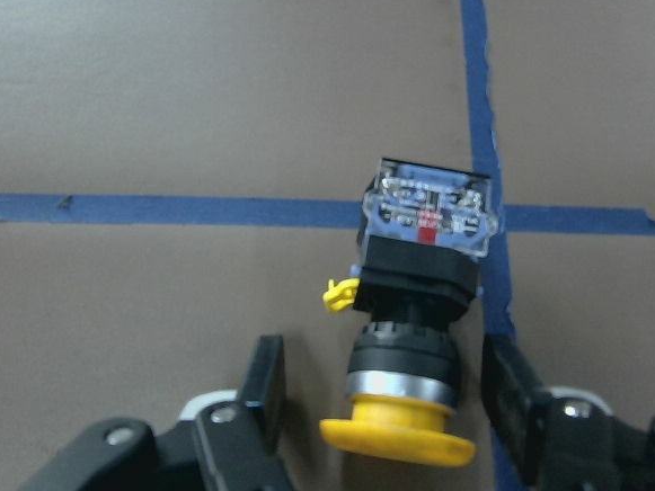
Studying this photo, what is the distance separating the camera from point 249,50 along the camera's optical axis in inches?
7.62

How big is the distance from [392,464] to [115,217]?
0.373 feet

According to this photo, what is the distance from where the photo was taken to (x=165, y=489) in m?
0.101

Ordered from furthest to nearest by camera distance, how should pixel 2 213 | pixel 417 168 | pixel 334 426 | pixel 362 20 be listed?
pixel 362 20, pixel 2 213, pixel 417 168, pixel 334 426

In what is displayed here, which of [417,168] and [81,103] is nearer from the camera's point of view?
[417,168]

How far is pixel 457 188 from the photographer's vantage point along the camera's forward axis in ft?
0.476

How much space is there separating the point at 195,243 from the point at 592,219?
13.1cm

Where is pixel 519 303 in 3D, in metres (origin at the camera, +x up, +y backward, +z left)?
(-0.018, -0.164, -0.060)

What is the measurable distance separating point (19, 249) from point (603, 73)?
8.32 inches

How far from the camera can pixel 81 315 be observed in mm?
161

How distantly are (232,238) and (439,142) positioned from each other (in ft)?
0.255

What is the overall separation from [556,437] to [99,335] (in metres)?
0.126

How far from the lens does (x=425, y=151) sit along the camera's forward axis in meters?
0.181

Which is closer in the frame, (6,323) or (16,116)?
(6,323)

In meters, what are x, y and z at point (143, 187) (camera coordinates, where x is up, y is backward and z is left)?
(0.019, -0.175, 0.060)

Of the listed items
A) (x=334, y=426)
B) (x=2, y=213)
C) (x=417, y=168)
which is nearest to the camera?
(x=334, y=426)

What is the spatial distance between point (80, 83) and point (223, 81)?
0.050 metres

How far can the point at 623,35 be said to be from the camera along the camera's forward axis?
0.651 ft

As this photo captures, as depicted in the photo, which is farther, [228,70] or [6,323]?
[228,70]

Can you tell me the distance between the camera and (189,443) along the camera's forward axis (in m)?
0.105

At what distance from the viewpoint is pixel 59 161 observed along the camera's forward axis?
0.178 metres

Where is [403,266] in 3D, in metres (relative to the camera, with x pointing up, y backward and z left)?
(-0.005, -0.135, -0.019)

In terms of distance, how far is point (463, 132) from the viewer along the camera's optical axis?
0.184 m
